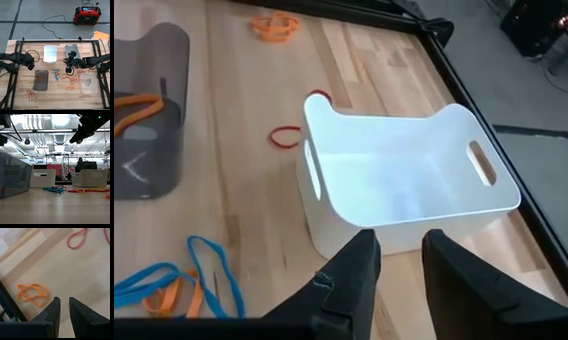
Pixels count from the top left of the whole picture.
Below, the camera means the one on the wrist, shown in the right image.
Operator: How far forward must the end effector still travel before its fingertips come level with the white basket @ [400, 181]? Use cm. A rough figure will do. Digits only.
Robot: 28
